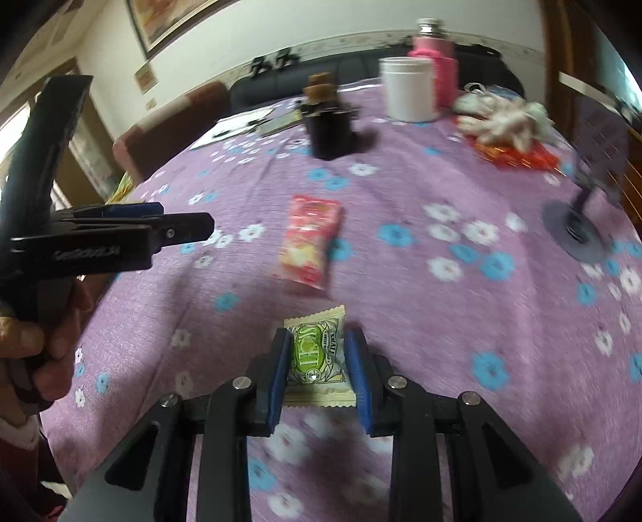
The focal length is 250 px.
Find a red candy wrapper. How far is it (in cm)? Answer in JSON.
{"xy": [313, 221], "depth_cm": 18.2}
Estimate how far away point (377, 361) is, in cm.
8.7
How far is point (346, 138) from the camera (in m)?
0.256
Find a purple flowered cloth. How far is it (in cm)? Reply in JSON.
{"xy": [453, 278], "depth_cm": 14.3}
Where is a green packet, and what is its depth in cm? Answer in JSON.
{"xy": [317, 378], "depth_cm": 9.6}
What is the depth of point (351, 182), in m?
0.232
